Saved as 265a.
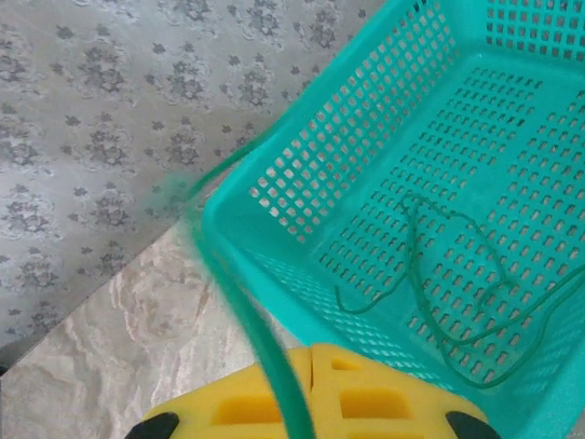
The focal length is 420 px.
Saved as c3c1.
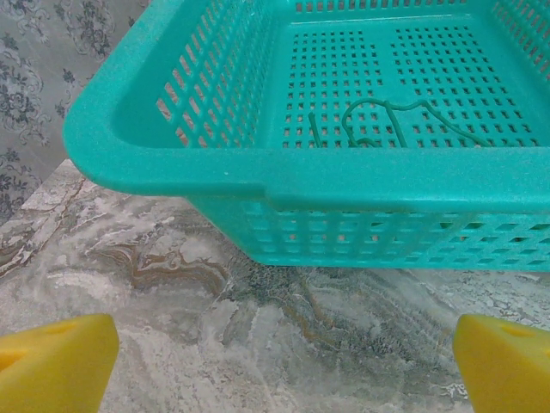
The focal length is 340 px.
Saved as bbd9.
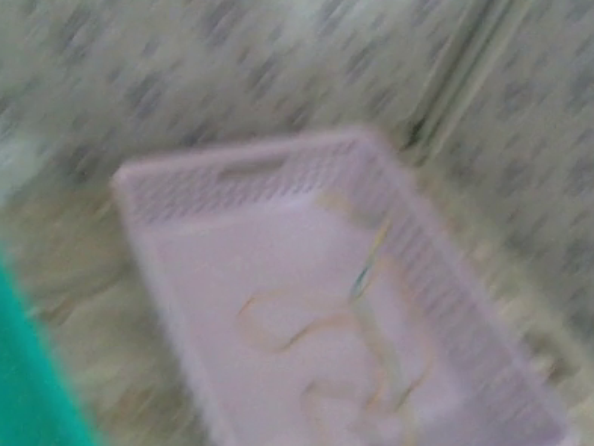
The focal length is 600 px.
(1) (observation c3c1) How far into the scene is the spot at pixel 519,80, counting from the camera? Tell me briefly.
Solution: About 25.4 centimetres from the camera.
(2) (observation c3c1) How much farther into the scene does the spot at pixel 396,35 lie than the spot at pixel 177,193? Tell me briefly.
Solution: by 23.9 centimetres
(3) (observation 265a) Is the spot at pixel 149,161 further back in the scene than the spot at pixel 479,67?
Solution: yes
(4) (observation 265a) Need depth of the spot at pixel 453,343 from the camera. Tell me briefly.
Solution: Close to 29.4 centimetres.
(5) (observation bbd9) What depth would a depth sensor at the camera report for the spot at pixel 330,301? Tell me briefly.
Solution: Roughly 54.5 centimetres from the viewpoint.
